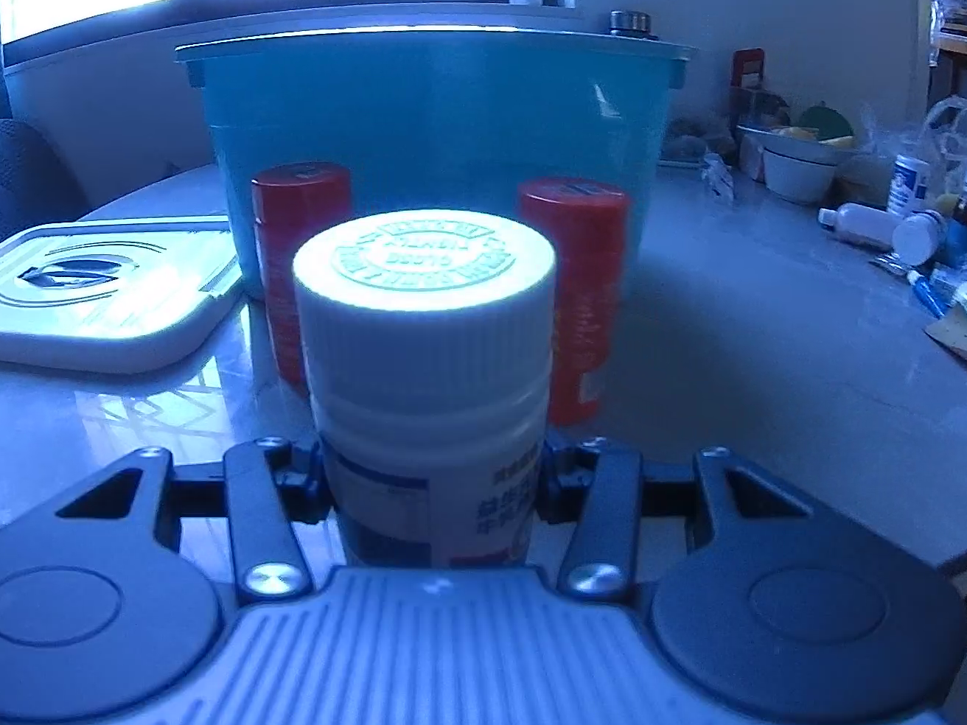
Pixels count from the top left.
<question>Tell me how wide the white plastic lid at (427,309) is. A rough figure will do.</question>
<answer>37 mm</answer>
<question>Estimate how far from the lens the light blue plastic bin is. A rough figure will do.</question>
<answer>282 mm</answer>
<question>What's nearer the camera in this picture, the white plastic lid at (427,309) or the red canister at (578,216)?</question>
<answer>The white plastic lid</answer>
